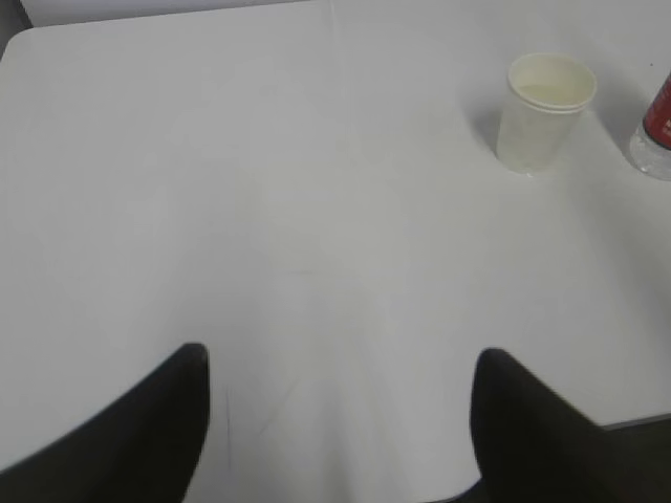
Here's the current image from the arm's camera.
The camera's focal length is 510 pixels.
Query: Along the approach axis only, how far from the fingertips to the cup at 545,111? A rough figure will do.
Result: Roughly 29 centimeters
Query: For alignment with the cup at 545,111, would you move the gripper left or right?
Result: Right
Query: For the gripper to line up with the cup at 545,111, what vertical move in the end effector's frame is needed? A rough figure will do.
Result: Up: 2 centimeters
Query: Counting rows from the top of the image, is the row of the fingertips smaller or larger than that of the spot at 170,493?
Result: Smaller
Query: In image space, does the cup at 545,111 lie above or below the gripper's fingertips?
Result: Above
